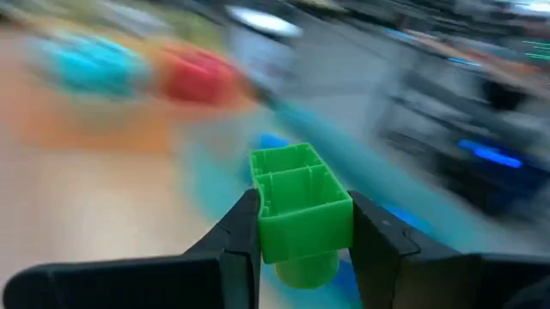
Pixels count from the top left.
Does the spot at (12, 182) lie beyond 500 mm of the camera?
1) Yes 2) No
2)
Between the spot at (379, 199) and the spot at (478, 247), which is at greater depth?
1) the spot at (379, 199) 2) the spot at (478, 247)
1)
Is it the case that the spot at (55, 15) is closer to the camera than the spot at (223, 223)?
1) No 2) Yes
1)
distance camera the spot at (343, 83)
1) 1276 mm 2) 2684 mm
2)
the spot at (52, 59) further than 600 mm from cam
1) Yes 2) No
2)
